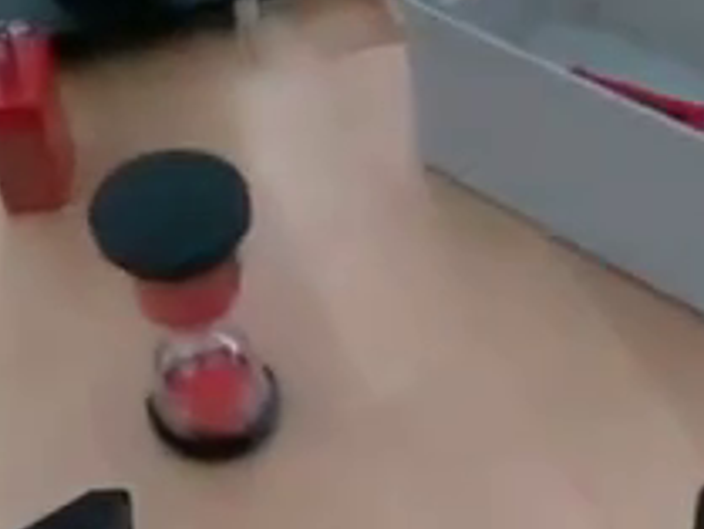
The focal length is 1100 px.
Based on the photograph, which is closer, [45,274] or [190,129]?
[45,274]

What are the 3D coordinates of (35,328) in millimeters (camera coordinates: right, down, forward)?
(-120, 25, 413)

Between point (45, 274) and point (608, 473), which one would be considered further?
point (45, 274)

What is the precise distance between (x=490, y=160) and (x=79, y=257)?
16.7cm

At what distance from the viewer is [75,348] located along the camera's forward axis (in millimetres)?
406

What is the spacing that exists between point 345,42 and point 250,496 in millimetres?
250

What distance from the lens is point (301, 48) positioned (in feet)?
1.730

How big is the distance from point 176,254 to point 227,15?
10.68 inches

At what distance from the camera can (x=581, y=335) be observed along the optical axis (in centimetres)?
40.8

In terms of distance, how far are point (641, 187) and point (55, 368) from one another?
0.220 m

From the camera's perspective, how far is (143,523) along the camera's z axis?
35.5 centimetres

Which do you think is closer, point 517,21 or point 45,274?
point 45,274

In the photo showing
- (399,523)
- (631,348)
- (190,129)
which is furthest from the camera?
(190,129)

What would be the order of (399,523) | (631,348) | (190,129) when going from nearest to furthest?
(399,523)
(631,348)
(190,129)

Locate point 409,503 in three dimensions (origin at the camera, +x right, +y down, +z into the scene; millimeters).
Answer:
(19, 79, 360)

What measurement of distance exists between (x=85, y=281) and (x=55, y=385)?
0.051 meters

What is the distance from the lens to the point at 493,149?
432mm

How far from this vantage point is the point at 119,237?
305 millimetres

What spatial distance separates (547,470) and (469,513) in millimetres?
32

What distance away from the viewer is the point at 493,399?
1.275 feet

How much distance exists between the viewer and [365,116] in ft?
1.621

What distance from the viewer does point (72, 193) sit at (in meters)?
0.462

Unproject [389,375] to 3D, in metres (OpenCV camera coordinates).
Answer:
(0.013, 0.041, 0.396)
